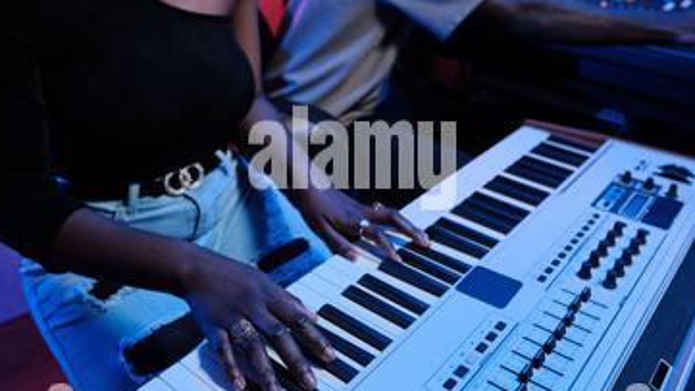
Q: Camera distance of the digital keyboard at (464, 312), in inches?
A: 33 in
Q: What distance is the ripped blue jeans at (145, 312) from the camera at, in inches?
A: 40 in
